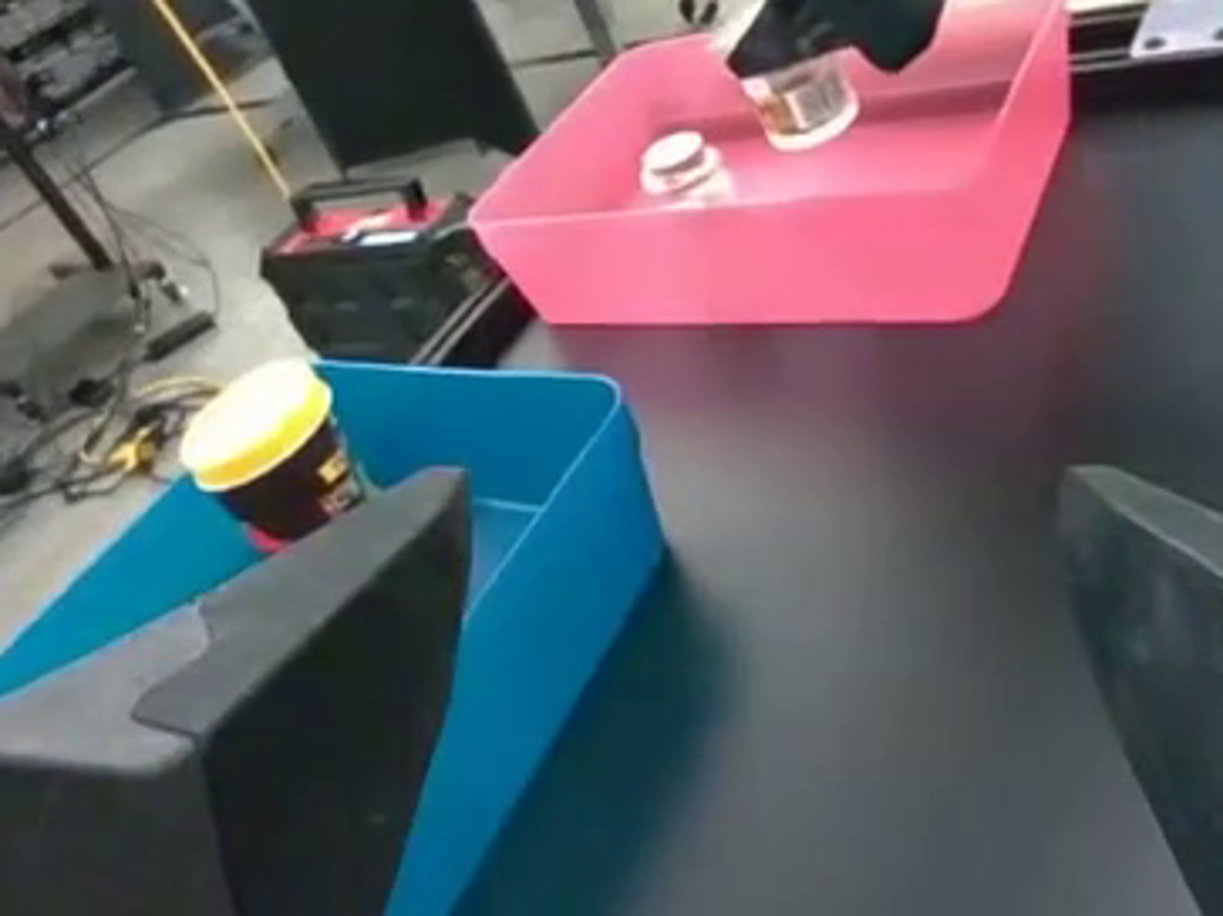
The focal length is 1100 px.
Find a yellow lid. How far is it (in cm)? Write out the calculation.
Pixel: (267, 412)
Edges: (189, 471), (319, 374)
Apparent size = √((319 − 189)² + (471 − 374)²) = 162 px
Actual size ≈ 4.9 cm
Depth = focal length × actual size / apparent size = 1100 × 4.9 / 162 = 33.3 cm
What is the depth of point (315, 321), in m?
2.235
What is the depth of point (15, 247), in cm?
392.2
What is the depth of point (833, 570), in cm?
35.7
